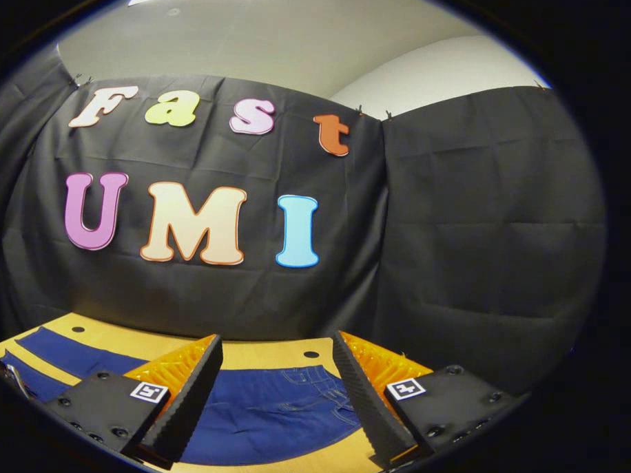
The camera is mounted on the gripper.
In this picture, how far from the camera is point (188, 262)? [cm] Just the number.
60.7
Kindly provide the distance between point (344, 128) and point (146, 217). [cm] Just the number.
96.3
Camera-to-point (146, 217) range? [cm] Just the number.
54.2
Give me the range from the camera to point (241, 80). [cm] Just the number.
70.6
depth from camera for point (359, 157)
[cm] Just the number.
99.5
nearer the camera? point (246, 400) or point (344, 128)
point (246, 400)
